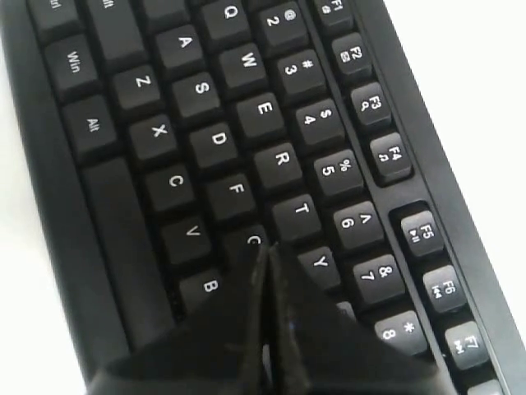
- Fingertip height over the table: 3 cm
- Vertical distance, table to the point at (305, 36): 2 cm
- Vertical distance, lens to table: 16 cm
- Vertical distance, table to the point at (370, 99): 2 cm
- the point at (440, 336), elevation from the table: 2 cm
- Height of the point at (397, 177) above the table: 2 cm
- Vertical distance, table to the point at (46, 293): 0 cm
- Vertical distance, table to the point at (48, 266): 0 cm
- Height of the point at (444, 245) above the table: 2 cm
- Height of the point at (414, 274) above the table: 2 cm
